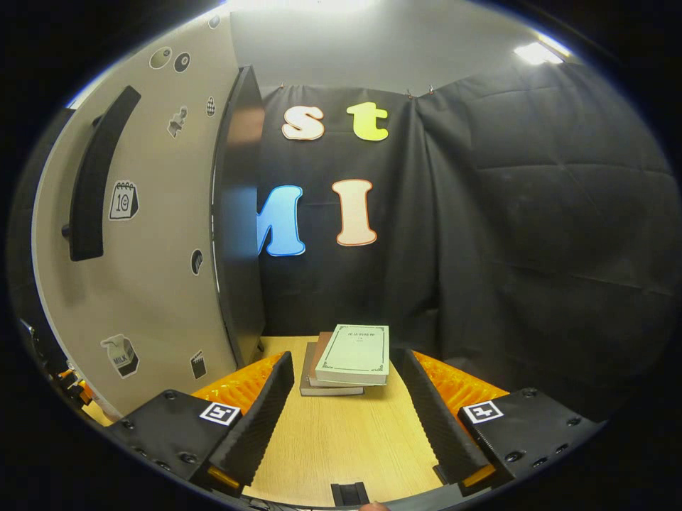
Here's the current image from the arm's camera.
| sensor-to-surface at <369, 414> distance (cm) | 45.1 |
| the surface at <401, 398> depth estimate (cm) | 50.8 |
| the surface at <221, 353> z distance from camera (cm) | 35.9 |
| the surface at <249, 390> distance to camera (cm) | 8.9 |
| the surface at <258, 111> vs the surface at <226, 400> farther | surface at <258, 111> |
